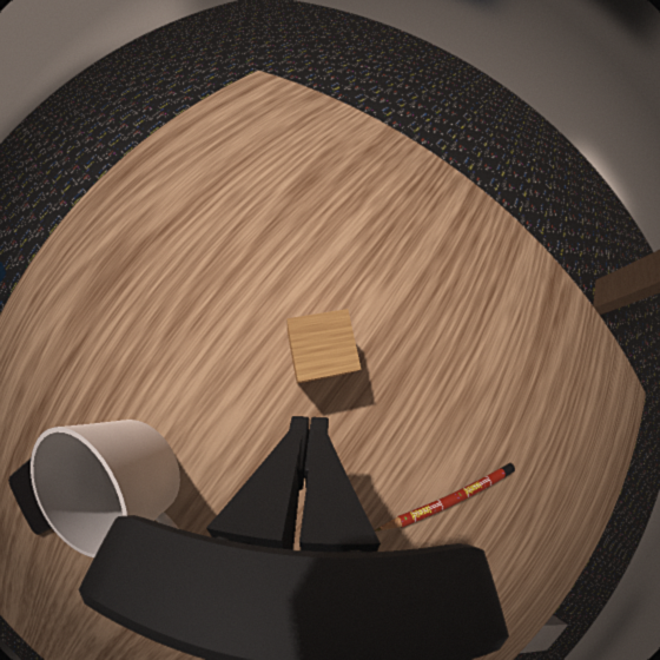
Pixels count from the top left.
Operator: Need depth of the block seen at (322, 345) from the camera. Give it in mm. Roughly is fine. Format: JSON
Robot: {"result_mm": 185}
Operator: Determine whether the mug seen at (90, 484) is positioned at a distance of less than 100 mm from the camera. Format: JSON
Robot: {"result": false}
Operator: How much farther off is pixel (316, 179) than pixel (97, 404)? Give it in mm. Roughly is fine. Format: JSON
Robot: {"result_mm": 77}
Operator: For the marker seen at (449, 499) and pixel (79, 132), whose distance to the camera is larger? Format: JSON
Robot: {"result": "pixel (79, 132)"}
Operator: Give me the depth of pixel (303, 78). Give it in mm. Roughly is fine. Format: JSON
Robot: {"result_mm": 1604}
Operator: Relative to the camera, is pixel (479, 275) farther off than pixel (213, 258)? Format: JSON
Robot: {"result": true}
